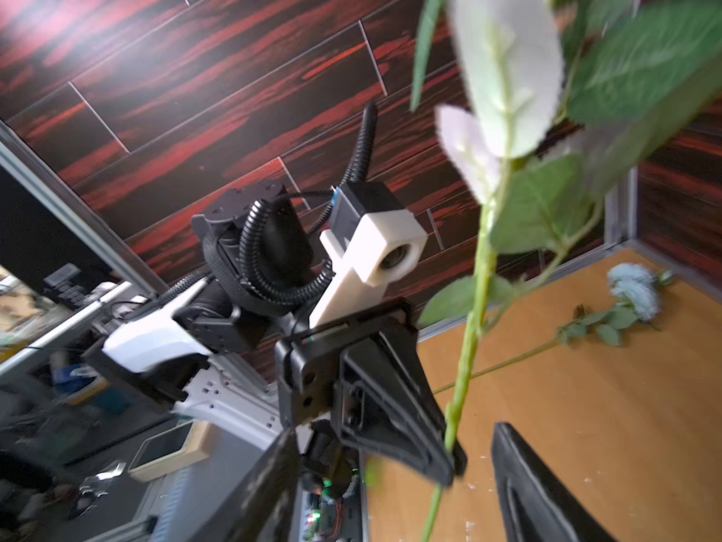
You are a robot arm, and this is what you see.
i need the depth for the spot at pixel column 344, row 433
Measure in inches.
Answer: 7.8 in
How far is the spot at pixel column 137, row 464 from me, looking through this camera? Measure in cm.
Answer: 85.1 cm
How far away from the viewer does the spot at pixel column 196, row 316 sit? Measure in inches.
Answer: 12.3 in
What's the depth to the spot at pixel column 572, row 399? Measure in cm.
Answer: 48.9 cm
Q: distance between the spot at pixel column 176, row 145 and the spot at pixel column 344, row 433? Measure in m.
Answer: 0.588 m
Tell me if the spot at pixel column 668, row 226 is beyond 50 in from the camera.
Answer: nope
